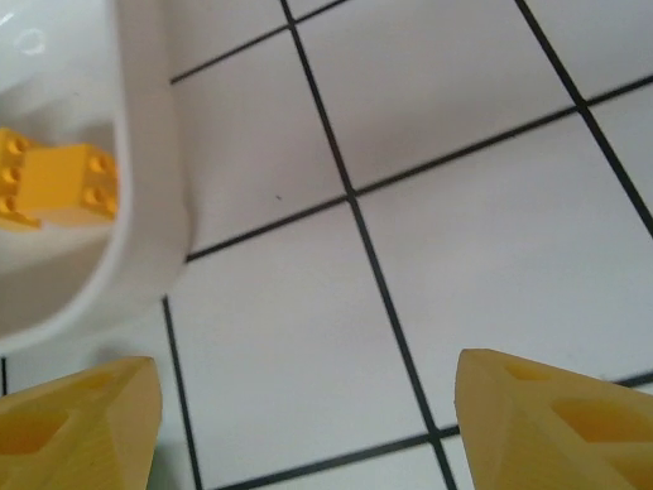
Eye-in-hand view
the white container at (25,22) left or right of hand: Left
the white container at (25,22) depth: 32.0 centimetres
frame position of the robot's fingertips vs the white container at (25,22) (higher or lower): Lower
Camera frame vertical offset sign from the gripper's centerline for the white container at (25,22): Up
